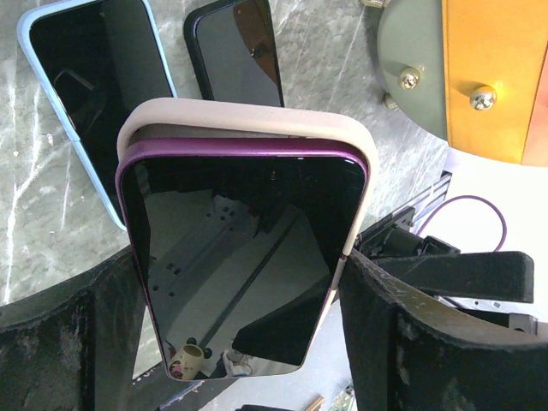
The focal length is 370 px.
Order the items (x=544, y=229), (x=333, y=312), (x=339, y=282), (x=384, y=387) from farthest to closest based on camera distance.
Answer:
(x=544, y=229), (x=333, y=312), (x=339, y=282), (x=384, y=387)

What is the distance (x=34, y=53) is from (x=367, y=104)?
376 millimetres

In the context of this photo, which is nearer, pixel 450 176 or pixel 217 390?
pixel 217 390

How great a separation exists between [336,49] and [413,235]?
380 mm

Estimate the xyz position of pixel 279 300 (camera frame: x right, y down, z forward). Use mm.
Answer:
(2, 35, 136)

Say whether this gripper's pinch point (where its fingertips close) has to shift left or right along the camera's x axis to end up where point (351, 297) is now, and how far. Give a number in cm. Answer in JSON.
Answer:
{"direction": "right", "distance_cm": 3.7}

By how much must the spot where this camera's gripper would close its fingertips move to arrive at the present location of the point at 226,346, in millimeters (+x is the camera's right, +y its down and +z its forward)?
(-9, 40, 2)

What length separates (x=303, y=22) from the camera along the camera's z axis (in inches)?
13.16

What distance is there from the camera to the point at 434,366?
6.6cm

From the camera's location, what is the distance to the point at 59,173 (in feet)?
0.751

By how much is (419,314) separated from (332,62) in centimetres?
35.3

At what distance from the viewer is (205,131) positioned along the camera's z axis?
0.095 metres

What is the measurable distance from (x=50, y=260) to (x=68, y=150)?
0.258 ft

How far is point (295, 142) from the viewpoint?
0.096m

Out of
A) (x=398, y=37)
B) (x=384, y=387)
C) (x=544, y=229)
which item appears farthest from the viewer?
(x=544, y=229)

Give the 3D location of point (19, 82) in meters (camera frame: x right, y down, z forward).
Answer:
(-0.139, -0.067, 0.196)

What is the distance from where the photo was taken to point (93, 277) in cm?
10.1

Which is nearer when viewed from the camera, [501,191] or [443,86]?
[443,86]

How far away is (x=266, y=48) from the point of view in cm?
30.1

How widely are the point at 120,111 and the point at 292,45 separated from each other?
178mm

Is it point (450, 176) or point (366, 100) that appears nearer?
point (366, 100)

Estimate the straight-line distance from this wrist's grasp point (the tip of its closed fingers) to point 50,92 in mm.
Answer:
146

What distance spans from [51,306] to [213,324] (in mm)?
71

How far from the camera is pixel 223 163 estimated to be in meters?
0.095

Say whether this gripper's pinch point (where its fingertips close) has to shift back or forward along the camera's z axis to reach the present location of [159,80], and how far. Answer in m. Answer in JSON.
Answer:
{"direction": "forward", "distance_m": 0.093}

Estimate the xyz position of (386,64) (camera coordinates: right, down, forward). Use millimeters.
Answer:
(124, -155, 410)

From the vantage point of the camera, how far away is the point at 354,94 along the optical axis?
1.442ft
